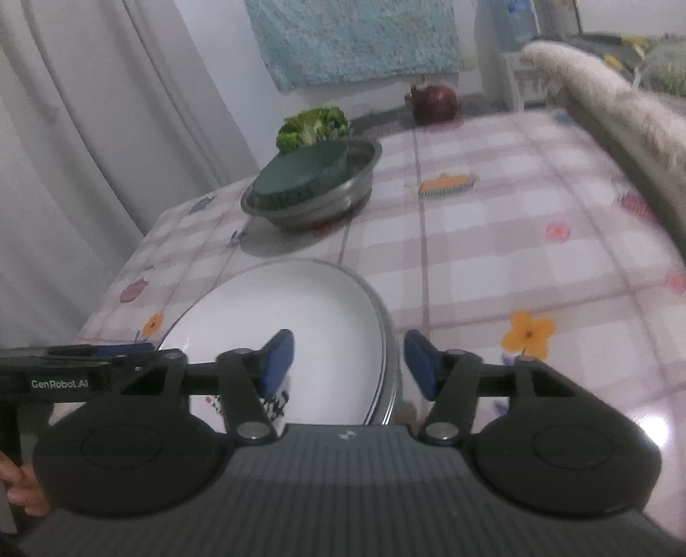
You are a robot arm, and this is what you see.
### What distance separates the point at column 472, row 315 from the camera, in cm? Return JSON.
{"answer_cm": 19.1}

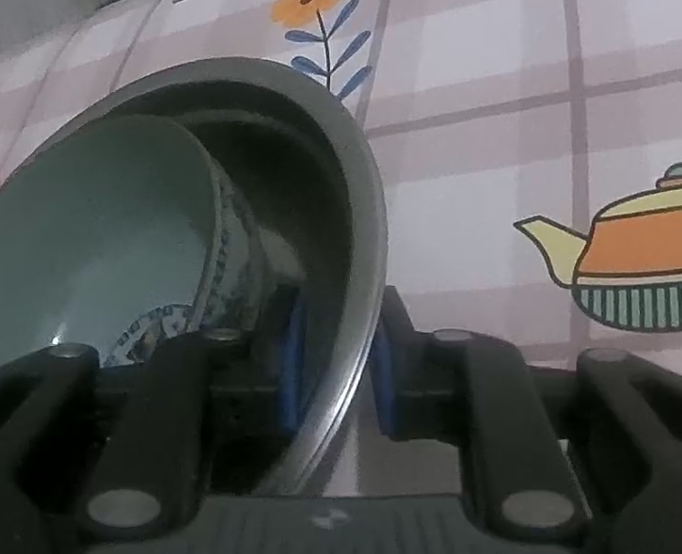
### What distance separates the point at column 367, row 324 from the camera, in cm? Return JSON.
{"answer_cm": 12.2}

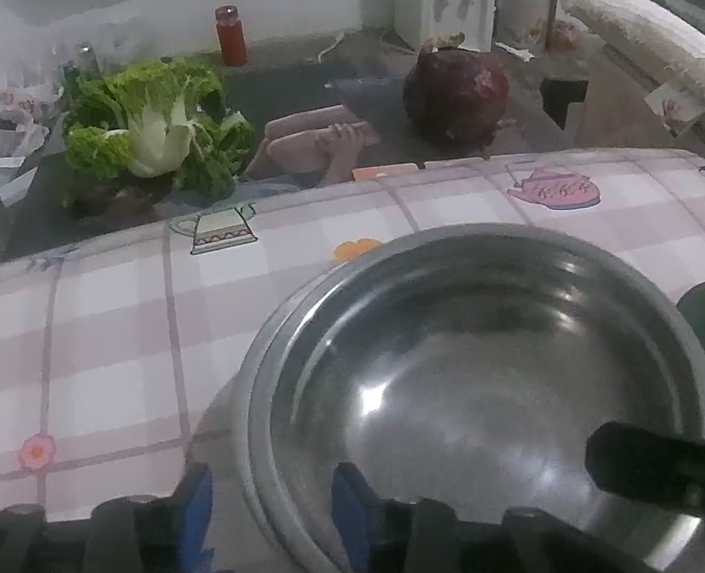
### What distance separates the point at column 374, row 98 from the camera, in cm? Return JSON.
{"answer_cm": 54.3}

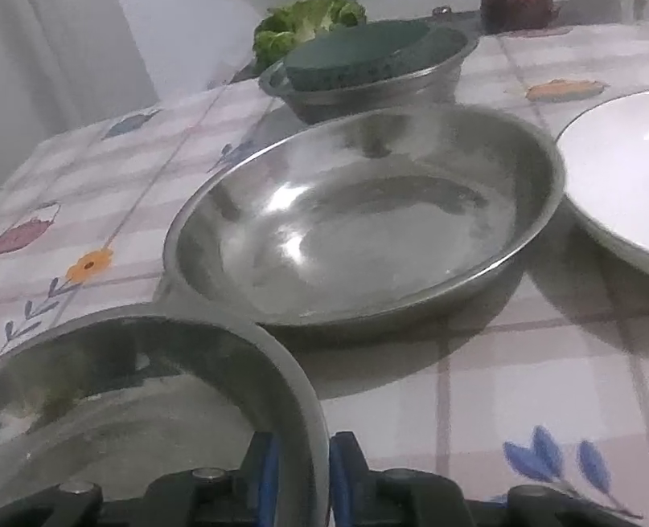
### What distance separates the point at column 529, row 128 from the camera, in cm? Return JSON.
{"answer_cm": 28.9}

